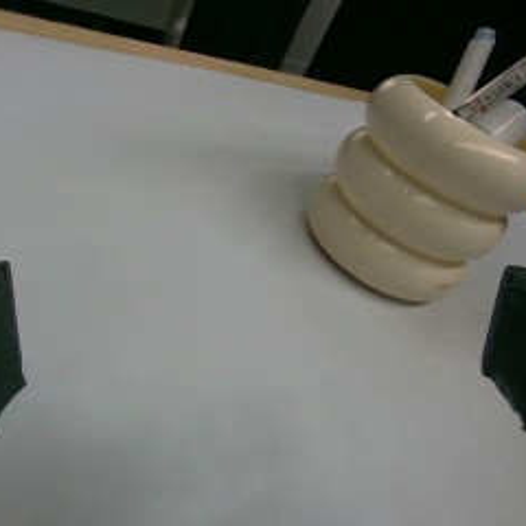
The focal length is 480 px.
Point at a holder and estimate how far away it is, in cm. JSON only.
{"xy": [419, 207], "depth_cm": 23.6}
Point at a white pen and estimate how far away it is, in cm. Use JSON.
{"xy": [509, 84], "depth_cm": 24.8}
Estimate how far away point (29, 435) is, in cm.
14.1
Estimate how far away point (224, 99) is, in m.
0.412
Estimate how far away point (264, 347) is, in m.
0.206
